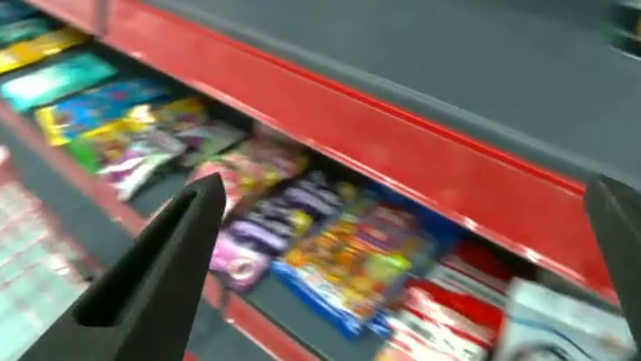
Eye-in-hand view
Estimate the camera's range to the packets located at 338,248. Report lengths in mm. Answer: 666 millimetres
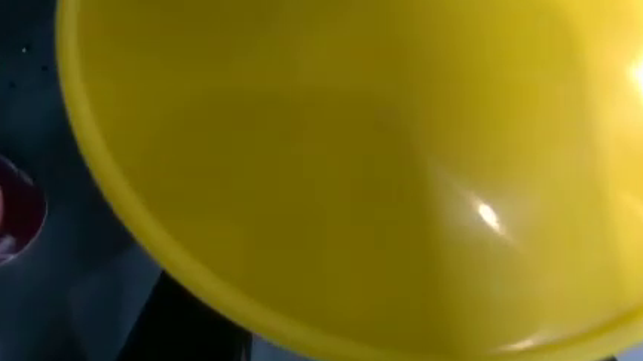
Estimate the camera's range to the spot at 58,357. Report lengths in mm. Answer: 274 millimetres
